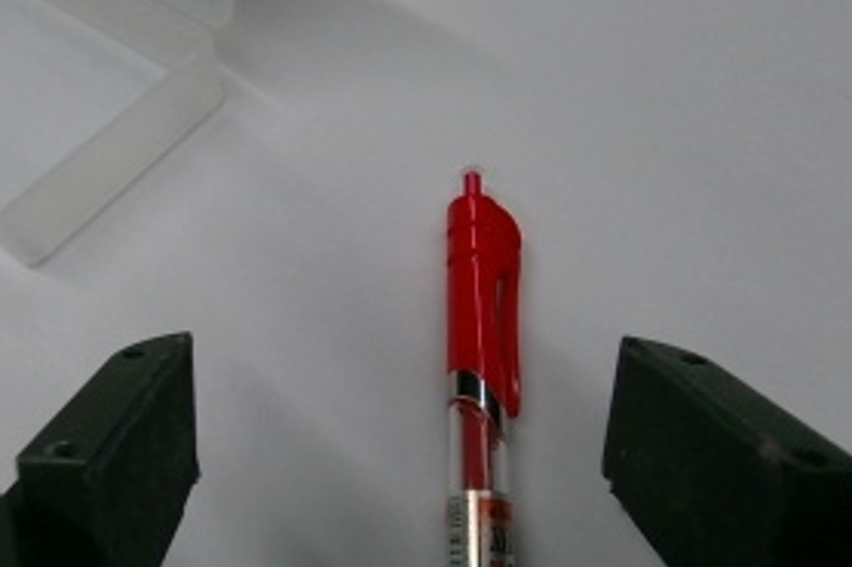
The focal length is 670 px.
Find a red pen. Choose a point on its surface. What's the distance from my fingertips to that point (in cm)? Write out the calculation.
Where the fingertips would meet: at (388, 366), depth ≈ 11.2 cm
Red pen: at (482, 262), depth ≈ 14.2 cm
Ahead = object depth - fingertip depth = 14.2 - 11.2 = 3.0 cm
Right of the fingertips ≈ 2.2 cm
Down from the fingertips ≈ -2.0 cm
Straight-line distance = sqrt(ahead^2 + right^2 + down^2) = sqrt(3.0^2 + 2.2^2 + (-2.0)^2) = 4.2 cm
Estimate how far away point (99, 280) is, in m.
0.154
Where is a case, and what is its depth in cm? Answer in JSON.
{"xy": [19, 75], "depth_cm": 18.7}
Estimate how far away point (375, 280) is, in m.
0.150
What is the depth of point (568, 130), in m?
0.168
